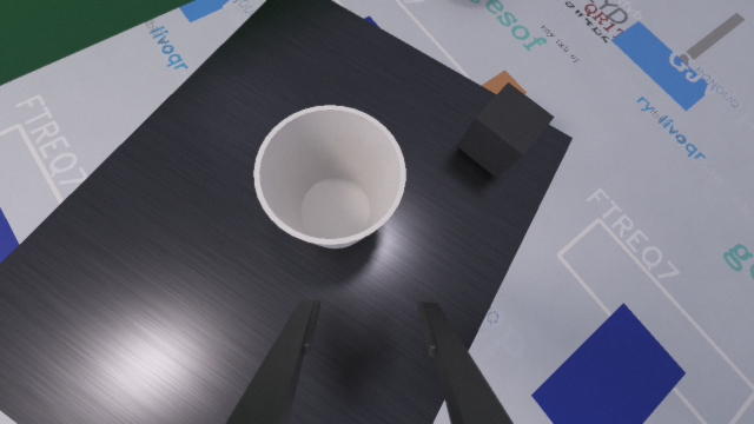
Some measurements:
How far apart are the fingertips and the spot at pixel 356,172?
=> Approx. 13 cm
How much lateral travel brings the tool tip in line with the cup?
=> 3 cm left
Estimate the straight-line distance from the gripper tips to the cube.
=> Approx. 18 cm
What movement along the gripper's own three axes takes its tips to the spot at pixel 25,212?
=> 26 cm left, 1 cm up and 11 cm forward
